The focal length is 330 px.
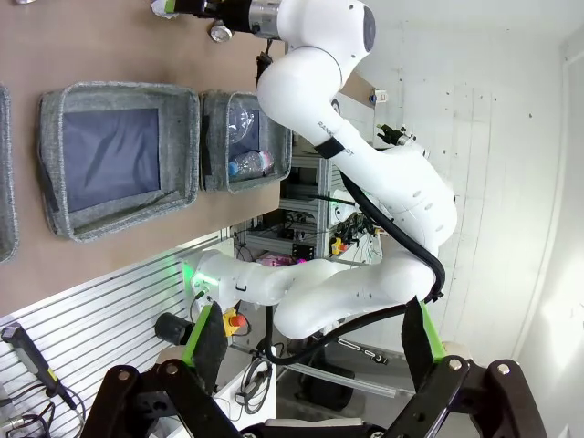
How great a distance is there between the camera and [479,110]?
2.779m

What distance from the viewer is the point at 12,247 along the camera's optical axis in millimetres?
299

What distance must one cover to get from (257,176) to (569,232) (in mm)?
2931

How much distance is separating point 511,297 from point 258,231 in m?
2.753

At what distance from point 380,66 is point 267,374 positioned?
3155mm

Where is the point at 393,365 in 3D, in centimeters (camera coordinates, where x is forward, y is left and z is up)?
(346.6, -112.1, -161.0)

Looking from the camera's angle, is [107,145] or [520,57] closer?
[107,145]

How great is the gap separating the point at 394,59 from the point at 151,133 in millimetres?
3219

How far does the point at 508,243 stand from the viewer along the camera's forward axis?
114.45 inches

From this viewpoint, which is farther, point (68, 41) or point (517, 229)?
point (517, 229)

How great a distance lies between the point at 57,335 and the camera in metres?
0.551

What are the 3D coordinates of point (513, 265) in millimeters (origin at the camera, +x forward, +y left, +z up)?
(2919, -2258, -415)

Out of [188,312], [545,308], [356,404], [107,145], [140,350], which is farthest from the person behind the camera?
[356,404]

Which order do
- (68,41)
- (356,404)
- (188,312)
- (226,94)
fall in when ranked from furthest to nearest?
(356,404) > (188,312) > (226,94) > (68,41)

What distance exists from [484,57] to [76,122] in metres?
3.440

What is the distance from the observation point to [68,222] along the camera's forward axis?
0.369 m

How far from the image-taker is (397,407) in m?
3.020

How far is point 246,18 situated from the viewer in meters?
0.424

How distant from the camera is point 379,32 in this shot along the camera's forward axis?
304.8 cm

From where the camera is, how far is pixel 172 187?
0.621m

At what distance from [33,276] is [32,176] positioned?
0.151 metres

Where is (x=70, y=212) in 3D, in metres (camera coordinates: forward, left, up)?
(0.434, 0.351, 0.020)

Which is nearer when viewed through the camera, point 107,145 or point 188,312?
point 107,145
